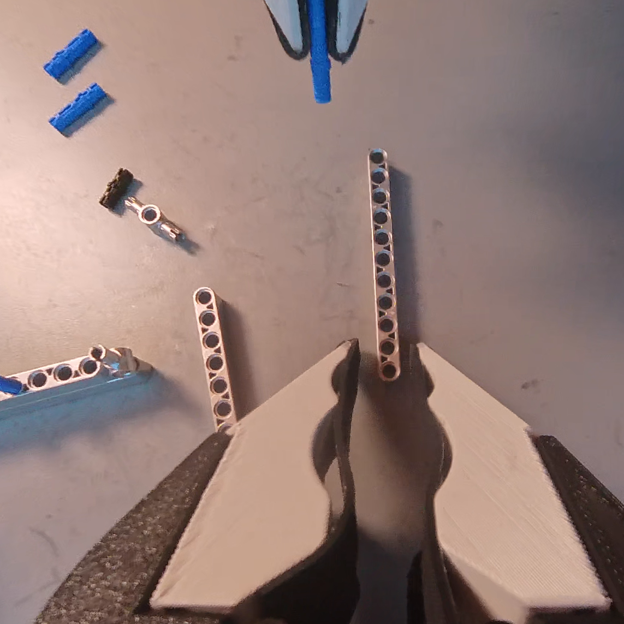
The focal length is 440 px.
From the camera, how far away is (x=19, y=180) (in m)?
0.20

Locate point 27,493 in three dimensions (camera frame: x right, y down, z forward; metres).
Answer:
(-0.093, 0.063, 0.159)

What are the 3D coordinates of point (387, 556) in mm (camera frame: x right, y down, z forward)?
(25, 79, 128)

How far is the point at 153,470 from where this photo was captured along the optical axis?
153mm

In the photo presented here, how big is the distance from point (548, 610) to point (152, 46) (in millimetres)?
239

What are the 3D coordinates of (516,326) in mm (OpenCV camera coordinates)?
(74, 5, 148)

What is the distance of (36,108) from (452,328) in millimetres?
185

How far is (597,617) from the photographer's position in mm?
49

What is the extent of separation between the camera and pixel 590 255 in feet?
0.50

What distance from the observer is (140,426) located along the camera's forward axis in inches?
6.30

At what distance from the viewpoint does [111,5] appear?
22.7cm

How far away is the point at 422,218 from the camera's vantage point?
16.9 centimetres

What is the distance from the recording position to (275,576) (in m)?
0.06

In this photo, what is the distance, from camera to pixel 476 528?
6.5cm

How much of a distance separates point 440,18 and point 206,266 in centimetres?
13.9

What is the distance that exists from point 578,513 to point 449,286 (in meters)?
0.10
